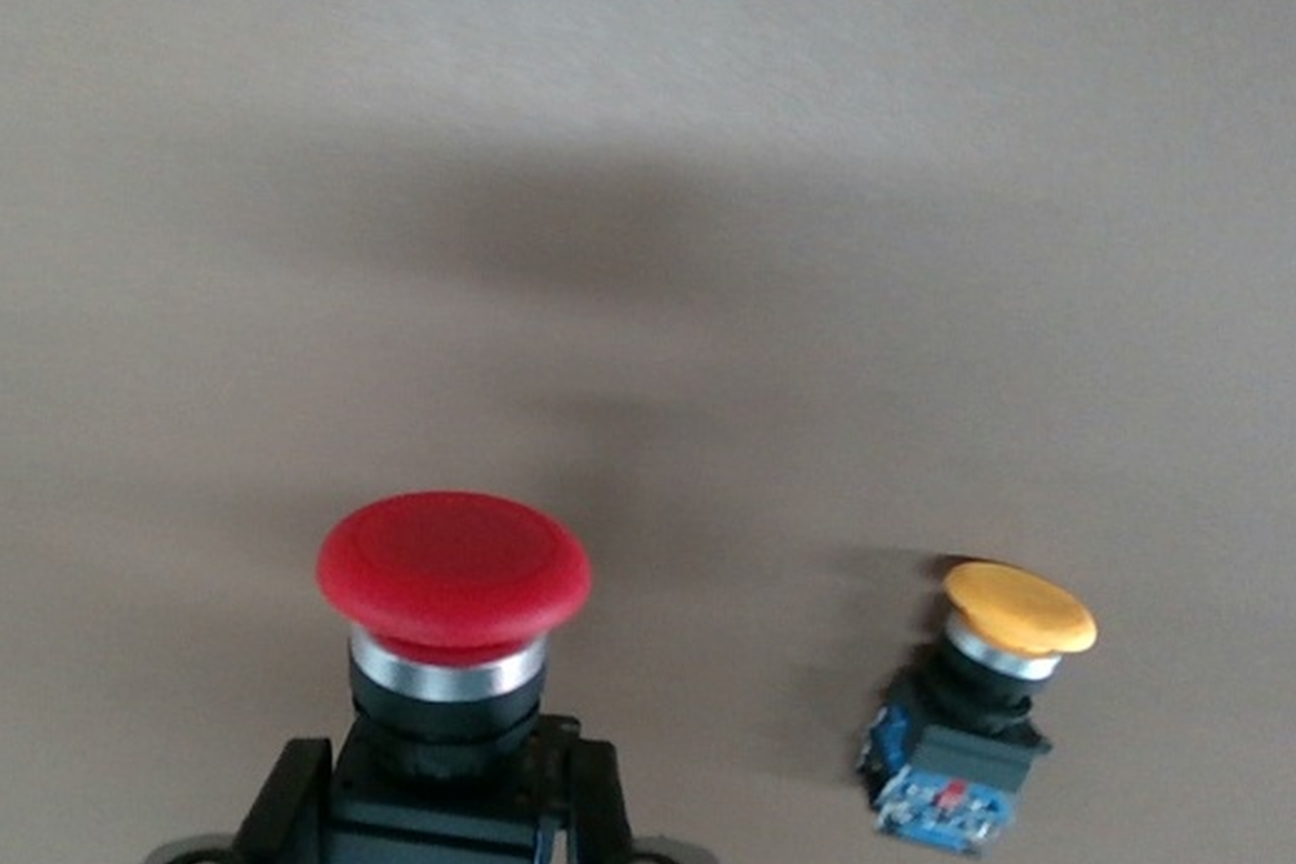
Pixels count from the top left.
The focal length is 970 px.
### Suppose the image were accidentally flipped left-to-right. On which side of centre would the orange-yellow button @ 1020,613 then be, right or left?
left

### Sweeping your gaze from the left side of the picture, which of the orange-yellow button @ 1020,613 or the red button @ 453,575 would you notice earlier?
the red button

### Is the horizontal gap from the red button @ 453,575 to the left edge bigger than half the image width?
no

